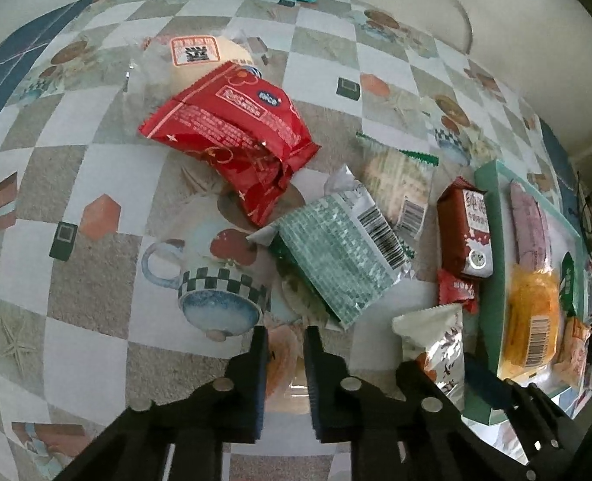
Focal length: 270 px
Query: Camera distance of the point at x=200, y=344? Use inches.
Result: 5.1 inches
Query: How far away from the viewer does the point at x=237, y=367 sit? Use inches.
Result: 3.4 inches
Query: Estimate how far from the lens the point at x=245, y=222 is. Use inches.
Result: 6.0 inches
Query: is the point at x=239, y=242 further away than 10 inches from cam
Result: no
